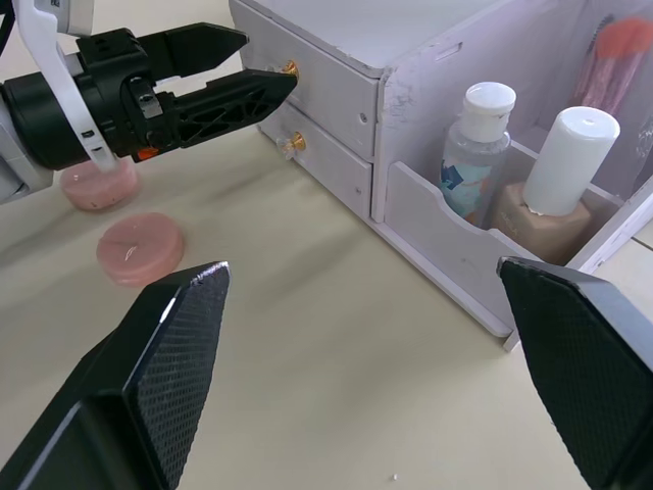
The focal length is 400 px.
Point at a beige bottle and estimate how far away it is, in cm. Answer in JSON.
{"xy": [543, 213], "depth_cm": 19.0}
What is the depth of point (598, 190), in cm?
18.8
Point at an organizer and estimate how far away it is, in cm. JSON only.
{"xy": [386, 68], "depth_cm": 19.6}
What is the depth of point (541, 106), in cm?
29.5
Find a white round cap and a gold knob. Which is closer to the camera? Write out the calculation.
White round cap: pixel (488, 104), depth ≈ 18.7 cm
Gold knob: pixel (291, 68), depth ≈ 24.6 cm
Comparison: 18.7 < 24.6
Closer: white round cap
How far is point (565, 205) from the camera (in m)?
0.18
